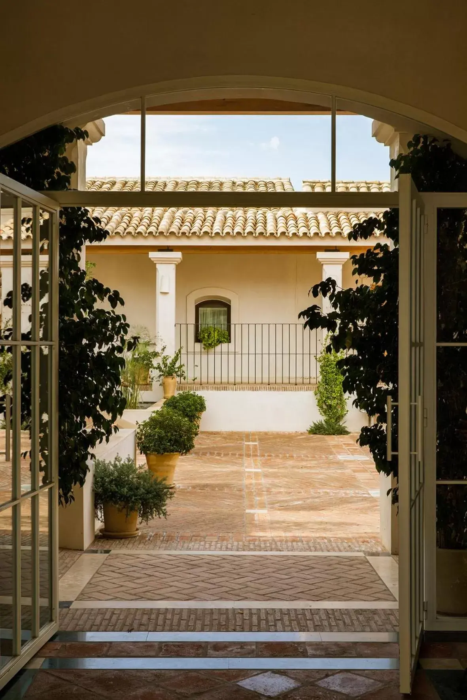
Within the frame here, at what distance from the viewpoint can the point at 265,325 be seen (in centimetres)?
1800

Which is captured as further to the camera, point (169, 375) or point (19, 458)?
point (169, 375)

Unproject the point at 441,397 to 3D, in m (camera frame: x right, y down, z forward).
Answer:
(1.26, 0.29, 4.42)

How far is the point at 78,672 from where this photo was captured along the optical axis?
3693 mm

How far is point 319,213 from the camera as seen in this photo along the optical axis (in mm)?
16344

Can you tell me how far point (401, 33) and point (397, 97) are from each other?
0.35 meters

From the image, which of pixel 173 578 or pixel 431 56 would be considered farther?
pixel 173 578

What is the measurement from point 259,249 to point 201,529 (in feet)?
31.6

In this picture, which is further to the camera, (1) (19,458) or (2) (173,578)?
(2) (173,578)

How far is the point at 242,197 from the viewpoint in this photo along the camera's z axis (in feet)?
13.6

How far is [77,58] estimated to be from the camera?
3.97 meters

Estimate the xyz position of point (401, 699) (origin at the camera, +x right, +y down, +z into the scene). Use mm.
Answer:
(781, 1627, 3395)

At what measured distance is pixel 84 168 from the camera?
493cm

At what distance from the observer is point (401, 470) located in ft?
11.1

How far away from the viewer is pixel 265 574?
5551mm

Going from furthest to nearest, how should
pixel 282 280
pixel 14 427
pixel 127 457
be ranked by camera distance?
pixel 282 280, pixel 127 457, pixel 14 427

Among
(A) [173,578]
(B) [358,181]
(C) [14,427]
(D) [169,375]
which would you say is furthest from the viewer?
(D) [169,375]

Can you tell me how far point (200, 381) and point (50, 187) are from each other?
1240 centimetres

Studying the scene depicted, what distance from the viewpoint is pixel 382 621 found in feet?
14.6

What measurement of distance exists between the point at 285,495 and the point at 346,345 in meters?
4.36

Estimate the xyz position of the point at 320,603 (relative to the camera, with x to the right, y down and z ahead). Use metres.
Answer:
(0.58, 1.68, 4.85)

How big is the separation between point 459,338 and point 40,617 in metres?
2.84

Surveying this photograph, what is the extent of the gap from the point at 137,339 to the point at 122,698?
99.6 inches
